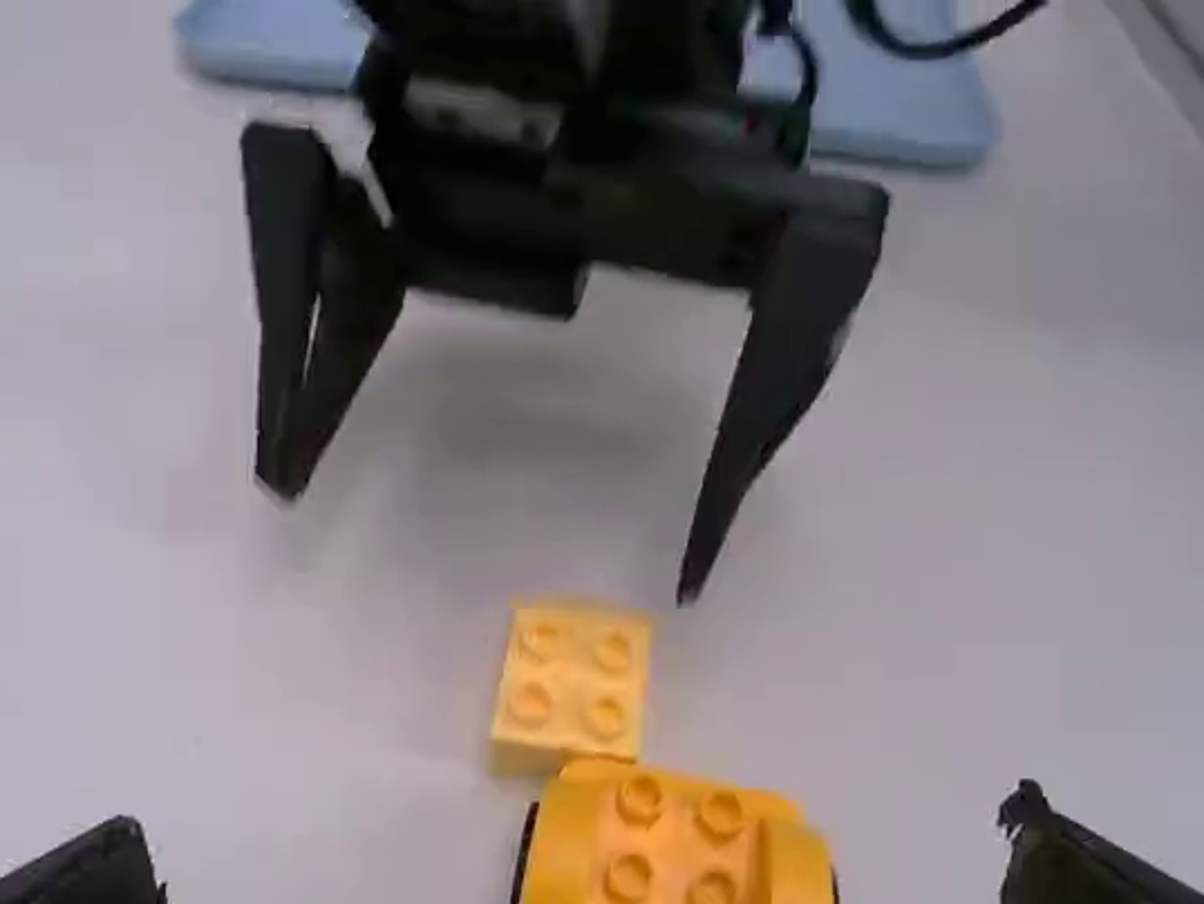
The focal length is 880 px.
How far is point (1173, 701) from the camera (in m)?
0.227
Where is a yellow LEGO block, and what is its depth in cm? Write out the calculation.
Location: (576, 661)
Endpoints: (562, 763), (580, 605)
Apparent span = √((580 − 562)² + (763 − 605)²) = 159 px
Physical span ≈ 3.7 cm
Distance from the camera = focal length × physical span ÷ apparent span = 880 × 3.7 ÷ 159 = 20.5 cm
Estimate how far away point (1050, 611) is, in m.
0.242
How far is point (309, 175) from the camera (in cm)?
18.5
